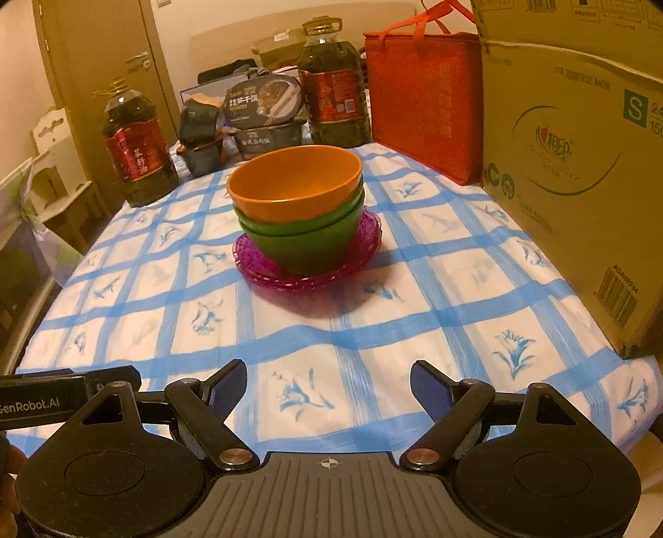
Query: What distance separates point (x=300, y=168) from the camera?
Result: 0.397 m.
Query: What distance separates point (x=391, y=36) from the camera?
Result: 0.503 m.
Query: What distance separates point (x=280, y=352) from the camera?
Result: 0.309 m.
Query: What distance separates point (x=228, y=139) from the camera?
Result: 0.820 m.
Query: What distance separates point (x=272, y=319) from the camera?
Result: 0.343 m.
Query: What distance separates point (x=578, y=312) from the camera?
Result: 0.285 m.
